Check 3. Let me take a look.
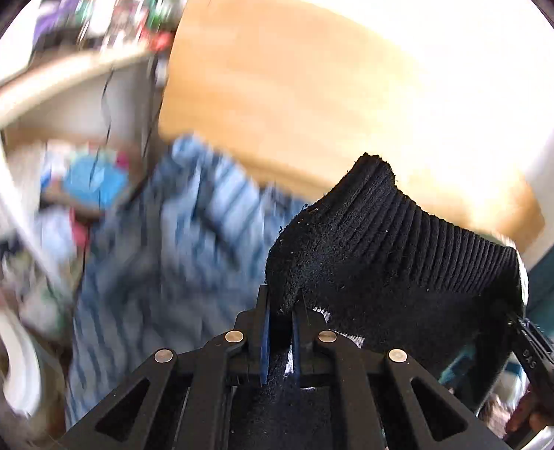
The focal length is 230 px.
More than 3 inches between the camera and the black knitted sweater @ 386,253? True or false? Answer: True.
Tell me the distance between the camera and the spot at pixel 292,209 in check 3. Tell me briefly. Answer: Around 18.9 inches.
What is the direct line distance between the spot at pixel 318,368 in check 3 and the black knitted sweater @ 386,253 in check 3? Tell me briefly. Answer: Close to 5.3 inches.
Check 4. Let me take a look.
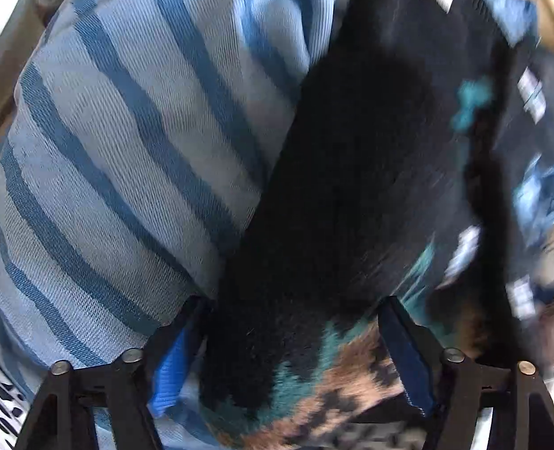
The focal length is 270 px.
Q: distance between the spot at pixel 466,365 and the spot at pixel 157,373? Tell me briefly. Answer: About 3.7 inches.
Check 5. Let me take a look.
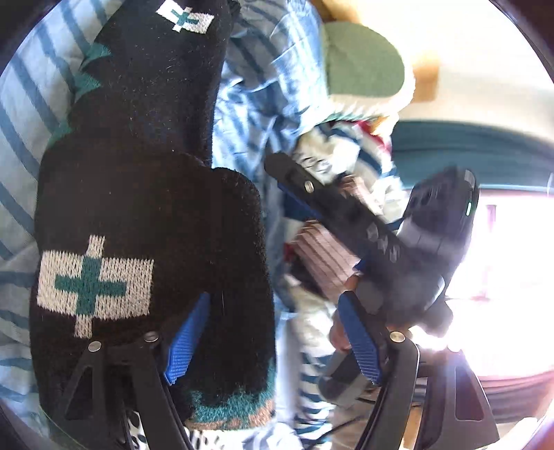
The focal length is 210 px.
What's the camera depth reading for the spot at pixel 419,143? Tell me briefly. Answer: Roughly 33.7 inches from the viewpoint.
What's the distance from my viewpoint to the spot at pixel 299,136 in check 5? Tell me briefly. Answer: It's 16.4 inches away.
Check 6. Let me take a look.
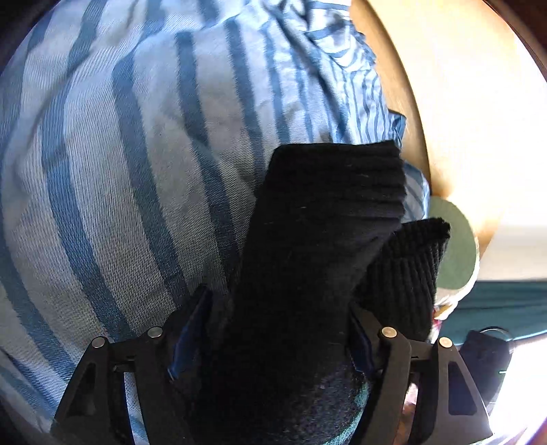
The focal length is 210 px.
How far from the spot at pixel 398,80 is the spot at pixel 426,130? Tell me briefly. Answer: I'd say 6.0 inches.
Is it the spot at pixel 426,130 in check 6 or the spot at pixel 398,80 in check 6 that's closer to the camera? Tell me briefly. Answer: The spot at pixel 398,80 in check 6, I think.
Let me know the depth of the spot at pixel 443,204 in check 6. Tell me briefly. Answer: Roughly 20.6 inches.
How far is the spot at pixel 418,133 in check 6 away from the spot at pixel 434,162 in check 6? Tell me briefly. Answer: I get 4.4 inches.
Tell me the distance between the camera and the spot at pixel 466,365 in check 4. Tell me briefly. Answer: About 2.4 inches.
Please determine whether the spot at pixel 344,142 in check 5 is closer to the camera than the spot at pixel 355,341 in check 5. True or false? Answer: False.
